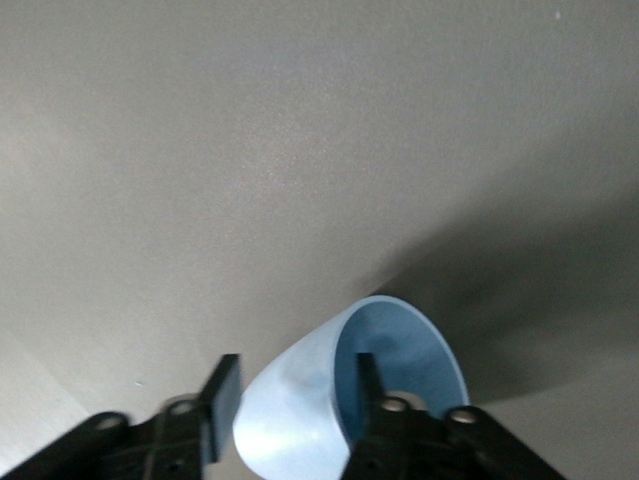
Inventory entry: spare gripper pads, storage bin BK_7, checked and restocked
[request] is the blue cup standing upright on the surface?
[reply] No, it's tipped over on its side.
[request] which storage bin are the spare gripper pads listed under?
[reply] The spare gripper pads are listed under bin BK_7.
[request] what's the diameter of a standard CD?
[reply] 12 cm
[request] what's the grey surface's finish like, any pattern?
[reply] Plain with a fine grain
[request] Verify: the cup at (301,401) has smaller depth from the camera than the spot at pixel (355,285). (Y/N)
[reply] Y
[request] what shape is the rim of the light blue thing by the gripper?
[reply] Round
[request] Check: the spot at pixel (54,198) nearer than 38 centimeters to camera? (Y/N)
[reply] Y
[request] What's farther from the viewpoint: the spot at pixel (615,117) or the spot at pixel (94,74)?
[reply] the spot at pixel (94,74)
